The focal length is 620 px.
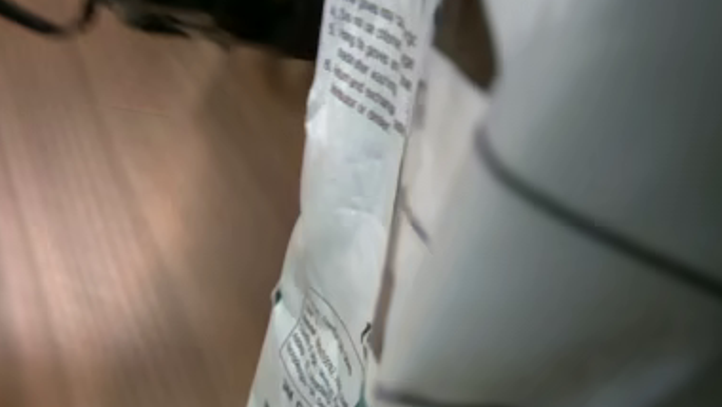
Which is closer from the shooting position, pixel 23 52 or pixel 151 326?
pixel 151 326

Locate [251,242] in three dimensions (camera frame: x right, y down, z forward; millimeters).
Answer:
(-58, 21, 340)

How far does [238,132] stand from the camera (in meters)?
0.361

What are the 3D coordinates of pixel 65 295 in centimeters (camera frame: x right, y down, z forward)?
(-16.4, 5.2, 35.6)

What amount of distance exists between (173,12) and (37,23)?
228 mm

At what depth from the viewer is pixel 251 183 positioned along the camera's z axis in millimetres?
350

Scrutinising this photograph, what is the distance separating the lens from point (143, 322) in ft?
1.119

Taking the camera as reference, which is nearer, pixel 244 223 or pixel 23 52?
pixel 244 223

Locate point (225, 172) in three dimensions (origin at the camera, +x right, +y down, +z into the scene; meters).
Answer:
(-0.076, -0.018, 0.356)

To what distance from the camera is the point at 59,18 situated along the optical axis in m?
0.415

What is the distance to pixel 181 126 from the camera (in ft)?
1.218

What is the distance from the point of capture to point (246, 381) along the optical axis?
319mm

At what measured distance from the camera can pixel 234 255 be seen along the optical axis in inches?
13.39

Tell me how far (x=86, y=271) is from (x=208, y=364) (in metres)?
0.093

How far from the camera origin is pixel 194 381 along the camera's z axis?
0.325 metres

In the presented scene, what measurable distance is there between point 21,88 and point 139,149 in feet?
0.325

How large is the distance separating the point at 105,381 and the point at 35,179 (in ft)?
0.434

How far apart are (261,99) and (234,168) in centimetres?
4.4

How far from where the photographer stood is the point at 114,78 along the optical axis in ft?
1.284

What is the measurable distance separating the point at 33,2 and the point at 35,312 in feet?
0.685
